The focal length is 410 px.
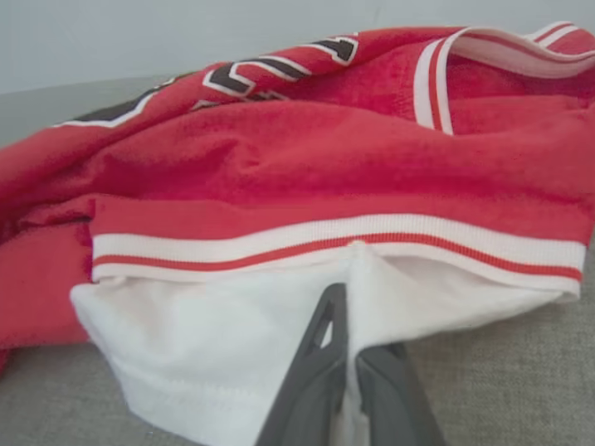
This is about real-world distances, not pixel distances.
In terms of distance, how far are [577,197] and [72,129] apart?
0.187m

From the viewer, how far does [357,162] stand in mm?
144

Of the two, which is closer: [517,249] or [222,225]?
[517,249]

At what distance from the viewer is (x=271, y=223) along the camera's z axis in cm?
15.2

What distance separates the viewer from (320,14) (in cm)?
51.0

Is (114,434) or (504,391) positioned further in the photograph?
(114,434)

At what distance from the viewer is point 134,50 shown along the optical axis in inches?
24.43

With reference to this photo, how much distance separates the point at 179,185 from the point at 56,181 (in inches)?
1.84

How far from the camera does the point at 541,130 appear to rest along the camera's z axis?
0.129m

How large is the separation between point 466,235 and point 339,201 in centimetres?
4.6

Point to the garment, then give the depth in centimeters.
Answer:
(332,170), 14.9 centimeters

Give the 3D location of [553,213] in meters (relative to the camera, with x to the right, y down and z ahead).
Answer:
(0.082, -0.004, 0.121)

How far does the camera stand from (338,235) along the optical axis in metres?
0.137

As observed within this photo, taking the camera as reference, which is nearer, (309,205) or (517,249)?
(517,249)

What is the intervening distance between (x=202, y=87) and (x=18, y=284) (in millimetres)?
103

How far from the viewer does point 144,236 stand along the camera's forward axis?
0.162m

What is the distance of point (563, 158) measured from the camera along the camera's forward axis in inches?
4.80

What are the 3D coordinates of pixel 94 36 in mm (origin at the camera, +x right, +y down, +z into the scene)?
(-265, -245, 626)
